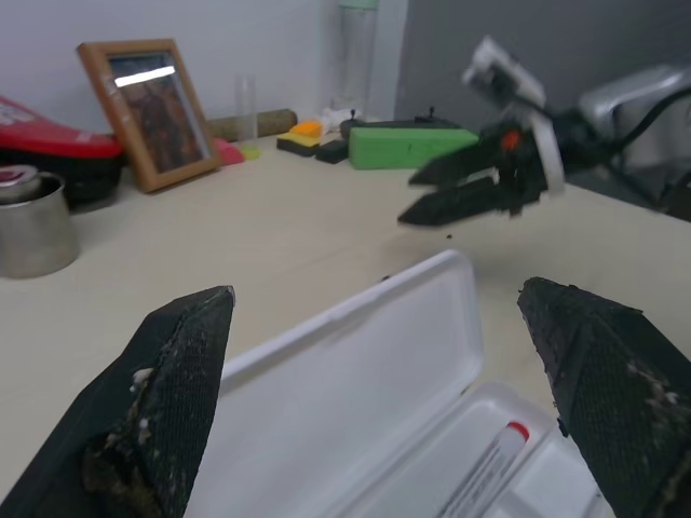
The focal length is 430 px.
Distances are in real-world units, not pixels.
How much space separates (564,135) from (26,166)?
16.88 inches

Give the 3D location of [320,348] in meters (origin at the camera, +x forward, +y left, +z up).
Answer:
(0.201, 0.012, -0.041)

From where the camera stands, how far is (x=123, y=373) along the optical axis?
0.208 ft

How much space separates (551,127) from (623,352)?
250 millimetres

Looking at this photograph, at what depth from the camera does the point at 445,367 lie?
262mm

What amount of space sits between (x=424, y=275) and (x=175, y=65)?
1.657ft

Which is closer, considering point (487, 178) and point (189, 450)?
point (189, 450)

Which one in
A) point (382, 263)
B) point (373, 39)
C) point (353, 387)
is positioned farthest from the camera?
point (373, 39)

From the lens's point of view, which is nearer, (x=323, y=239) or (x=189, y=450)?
(x=189, y=450)

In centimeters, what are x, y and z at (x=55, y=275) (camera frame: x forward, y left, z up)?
(37.7, 25.7, -1.3)

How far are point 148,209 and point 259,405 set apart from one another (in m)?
0.393

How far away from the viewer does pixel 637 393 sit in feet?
0.206

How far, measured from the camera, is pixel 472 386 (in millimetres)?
288

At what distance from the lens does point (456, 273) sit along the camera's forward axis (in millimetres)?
261

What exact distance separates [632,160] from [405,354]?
18.8 cm

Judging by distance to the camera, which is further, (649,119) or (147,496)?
(649,119)

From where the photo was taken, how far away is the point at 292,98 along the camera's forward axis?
0.835 meters

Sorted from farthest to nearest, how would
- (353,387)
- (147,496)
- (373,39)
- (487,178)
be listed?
(373,39) → (487,178) → (353,387) → (147,496)

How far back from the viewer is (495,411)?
27.3 centimetres

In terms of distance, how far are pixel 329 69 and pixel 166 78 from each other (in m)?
0.387

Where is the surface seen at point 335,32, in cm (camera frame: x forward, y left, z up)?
(81.6, 1.9, 43.8)

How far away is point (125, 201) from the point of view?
1.699ft

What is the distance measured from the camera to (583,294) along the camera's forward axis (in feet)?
0.266
